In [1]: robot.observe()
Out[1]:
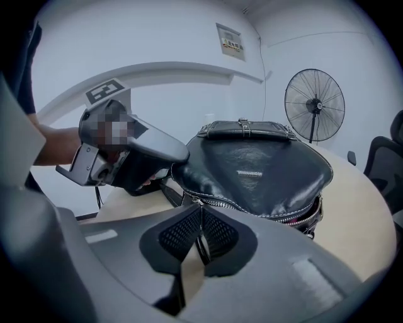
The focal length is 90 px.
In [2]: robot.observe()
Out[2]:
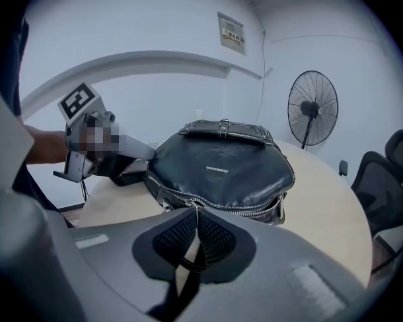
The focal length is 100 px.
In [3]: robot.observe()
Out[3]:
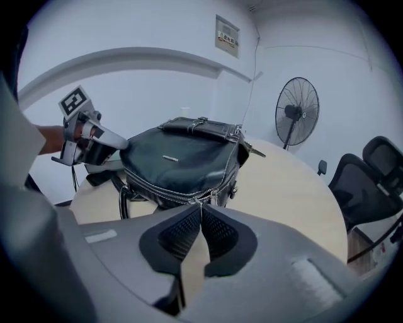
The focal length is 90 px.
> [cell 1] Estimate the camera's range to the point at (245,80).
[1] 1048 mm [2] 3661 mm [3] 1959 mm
1
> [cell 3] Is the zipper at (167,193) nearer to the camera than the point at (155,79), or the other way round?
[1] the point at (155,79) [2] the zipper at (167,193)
2
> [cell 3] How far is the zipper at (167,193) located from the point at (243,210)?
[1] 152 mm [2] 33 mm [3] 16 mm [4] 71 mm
1
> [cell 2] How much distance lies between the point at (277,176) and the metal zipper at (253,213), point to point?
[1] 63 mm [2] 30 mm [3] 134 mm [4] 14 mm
1
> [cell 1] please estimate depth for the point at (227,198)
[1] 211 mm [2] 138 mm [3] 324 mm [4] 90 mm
4
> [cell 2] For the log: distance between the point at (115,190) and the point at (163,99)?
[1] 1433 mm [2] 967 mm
2
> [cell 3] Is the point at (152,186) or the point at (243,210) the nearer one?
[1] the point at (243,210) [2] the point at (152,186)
2
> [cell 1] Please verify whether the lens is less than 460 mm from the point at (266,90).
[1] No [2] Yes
1
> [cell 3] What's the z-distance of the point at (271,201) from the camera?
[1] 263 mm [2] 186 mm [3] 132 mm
2
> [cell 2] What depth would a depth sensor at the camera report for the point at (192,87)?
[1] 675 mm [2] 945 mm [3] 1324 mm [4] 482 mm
2
